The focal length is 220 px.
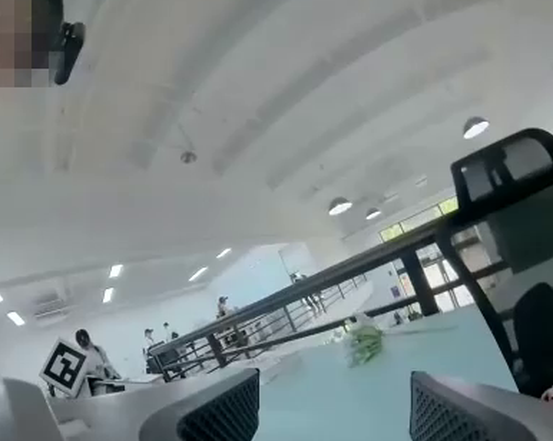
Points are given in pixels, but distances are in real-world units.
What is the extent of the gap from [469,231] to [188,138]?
3215 millimetres

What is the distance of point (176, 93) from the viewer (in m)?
2.369

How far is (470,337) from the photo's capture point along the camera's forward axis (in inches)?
10.50

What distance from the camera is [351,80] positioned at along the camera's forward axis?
2.975 metres

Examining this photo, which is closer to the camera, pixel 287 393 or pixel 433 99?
pixel 287 393

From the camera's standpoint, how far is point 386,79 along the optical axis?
2984 mm

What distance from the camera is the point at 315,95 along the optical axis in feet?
10.106

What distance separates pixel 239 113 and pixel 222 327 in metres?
2.703

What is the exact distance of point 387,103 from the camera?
3.392 m

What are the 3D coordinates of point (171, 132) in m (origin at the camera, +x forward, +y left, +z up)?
(2.738, 1.338, 1.119)

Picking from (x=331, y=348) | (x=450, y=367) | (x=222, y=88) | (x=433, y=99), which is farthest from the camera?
(x=433, y=99)

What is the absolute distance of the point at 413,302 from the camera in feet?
2.010

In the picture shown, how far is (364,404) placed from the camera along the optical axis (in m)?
0.257

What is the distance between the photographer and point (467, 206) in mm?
429

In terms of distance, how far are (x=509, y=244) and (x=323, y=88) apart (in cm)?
332.4

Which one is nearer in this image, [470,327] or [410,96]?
[470,327]

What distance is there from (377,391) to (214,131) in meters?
3.317

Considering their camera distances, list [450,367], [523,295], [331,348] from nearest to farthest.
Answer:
[450,367] < [523,295] < [331,348]

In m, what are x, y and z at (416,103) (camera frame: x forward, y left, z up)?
(3.383, -2.410, 2.332)

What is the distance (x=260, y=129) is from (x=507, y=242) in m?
3.389

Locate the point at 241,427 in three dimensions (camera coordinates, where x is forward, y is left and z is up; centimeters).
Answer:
(6.3, 1.9, -7.8)

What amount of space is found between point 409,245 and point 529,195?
1.292 feet

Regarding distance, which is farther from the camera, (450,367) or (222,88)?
(222,88)
